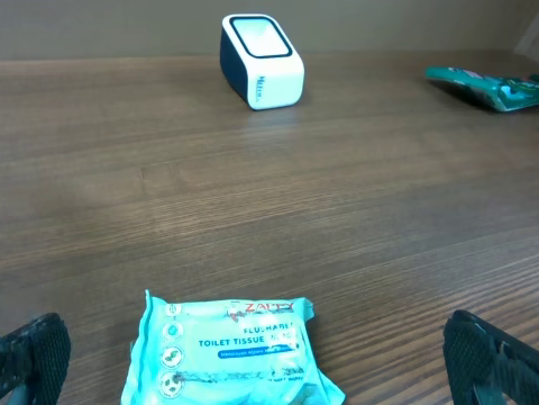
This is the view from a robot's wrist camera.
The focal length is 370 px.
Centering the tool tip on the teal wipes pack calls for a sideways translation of 0.8 inches left.
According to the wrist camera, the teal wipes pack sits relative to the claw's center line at 4.1 inches down.
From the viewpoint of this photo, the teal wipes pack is 8.6 inches away.
